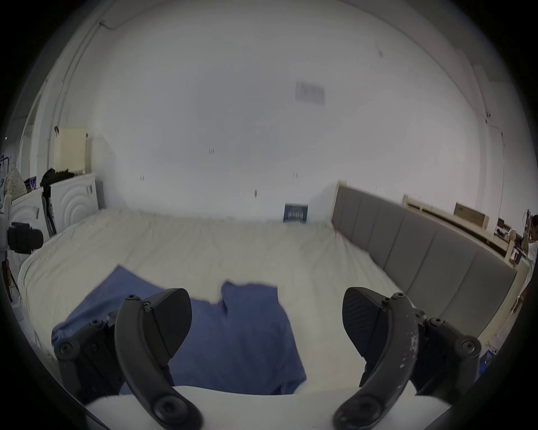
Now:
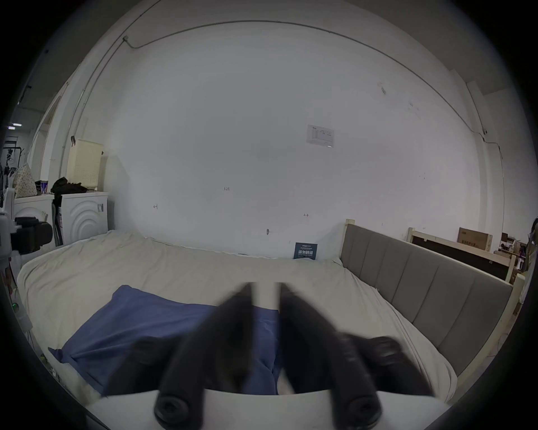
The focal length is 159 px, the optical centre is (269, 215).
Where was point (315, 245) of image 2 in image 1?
[306, 207]
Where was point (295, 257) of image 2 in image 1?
[285, 220]
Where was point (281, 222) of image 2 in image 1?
[269, 183]
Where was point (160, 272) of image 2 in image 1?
[146, 242]
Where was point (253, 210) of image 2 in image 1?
[239, 173]
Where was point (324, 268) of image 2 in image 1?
[314, 232]
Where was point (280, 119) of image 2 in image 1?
[266, 78]
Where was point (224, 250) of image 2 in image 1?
[212, 215]
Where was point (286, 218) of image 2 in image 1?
[274, 179]
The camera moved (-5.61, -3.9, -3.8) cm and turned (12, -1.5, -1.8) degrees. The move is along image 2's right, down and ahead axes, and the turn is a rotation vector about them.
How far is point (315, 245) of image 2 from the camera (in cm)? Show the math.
In image 1: (306, 207)
Lens distortion: small
Corrected for the turn = (306, 207) rotated by (-12, 1.5, 1.8) degrees = (311, 242)
Shift in x = 311 - 315 = -4 px, too small to triangulate
Estimated depth ≈ 120.4 cm
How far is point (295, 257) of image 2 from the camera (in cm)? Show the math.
In image 1: (285, 220)
Lens distortion: small
Corrected for the turn = (285, 220) rotated by (-12, 1.5, 1.8) degrees = (289, 255)
Shift in x = 289 - 295 = -6 px, too small to triangulate
Estimated depth ≈ 120.6 cm
